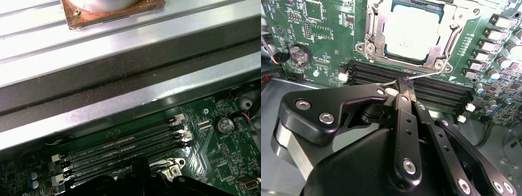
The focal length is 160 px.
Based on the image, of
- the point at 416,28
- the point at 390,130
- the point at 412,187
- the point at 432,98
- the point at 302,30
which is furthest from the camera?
the point at 432,98

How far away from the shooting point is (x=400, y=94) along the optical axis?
12.3cm

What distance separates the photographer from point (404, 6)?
12.9 centimetres

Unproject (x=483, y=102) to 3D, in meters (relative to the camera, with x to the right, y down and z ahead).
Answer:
(0.110, 0.006, 0.191)

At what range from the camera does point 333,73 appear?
7.61 inches

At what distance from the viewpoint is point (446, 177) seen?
6.8cm

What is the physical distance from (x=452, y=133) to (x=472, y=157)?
0.065 ft

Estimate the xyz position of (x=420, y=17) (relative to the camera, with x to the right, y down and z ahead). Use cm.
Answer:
(2.4, -6.6, 13.2)

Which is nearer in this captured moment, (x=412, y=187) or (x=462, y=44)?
(x=412, y=187)

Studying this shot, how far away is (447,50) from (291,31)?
15.8cm

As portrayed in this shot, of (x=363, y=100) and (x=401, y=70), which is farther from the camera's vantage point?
(x=401, y=70)

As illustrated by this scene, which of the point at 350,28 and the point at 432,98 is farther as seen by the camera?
the point at 432,98

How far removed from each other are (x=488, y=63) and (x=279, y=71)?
23.5cm

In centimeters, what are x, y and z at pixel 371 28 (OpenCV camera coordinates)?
(-1.8, -6.3, 14.5)

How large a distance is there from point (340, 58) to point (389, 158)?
0.141 metres

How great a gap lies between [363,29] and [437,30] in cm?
6.8

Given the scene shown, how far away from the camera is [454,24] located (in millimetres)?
134

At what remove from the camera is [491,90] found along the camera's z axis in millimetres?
178

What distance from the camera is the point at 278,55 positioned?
0.581 ft

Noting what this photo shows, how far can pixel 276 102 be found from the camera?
17.8 cm

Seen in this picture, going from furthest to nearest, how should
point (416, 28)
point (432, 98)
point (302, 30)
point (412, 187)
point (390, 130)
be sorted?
point (432, 98) → point (302, 30) → point (416, 28) → point (390, 130) → point (412, 187)

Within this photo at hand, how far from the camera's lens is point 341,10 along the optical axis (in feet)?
0.473

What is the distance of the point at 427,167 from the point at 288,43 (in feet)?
0.615
